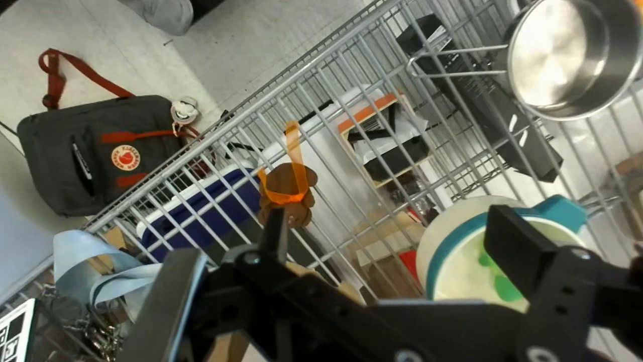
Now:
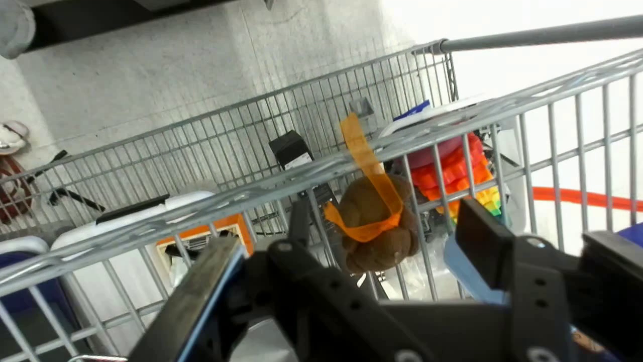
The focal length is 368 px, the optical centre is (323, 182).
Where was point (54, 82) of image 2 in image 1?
[205, 54]
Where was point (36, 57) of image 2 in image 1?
[186, 37]
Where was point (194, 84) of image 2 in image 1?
[310, 17]
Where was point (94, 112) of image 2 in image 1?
[239, 71]
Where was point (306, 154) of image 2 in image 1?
[441, 27]
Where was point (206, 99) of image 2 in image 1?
[324, 28]
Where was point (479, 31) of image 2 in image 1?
out of view
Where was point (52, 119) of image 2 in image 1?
[211, 86]
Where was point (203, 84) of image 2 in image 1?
[317, 15]
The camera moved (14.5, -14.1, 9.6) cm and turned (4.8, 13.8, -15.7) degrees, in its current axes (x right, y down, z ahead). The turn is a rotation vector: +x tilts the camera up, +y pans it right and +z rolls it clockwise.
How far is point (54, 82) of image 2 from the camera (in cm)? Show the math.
Same point in image 1: (205, 54)
Lens distortion: small
With the camera's turn undone = (205, 54) rotated by (-4.8, -13.8, 15.7) degrees = (143, 35)
Parallax in x = 143 - 54 = 89 px
Pixels from centre = 143 - 323 = -180 px
Depth = (focal length × move right - pixels from centre × move ahead) / parallax = (368 × 14.5 - (-180) × 9.6) / 89 = (5336 - (-1728)) / 89 = 7064 / 89 = 79.4 cm
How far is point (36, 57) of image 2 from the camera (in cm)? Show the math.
Same point in image 1: (186, 37)
Lens distortion: small
With the camera's turn undone = (186, 37) rotated by (-4.8, -13.8, 15.7) degrees = (128, 11)
Parallax in x = 128 - 36 = 92 px
Pixels from centre = 128 - 323 = -195 px
Depth = (focal length × move right - pixels from centre × move ahead) / parallax = (368 × 14.5 - (-195) × 9.6) / 92 = (5336 - (-1872)) / 92 = 7208 / 92 = 78.3 cm
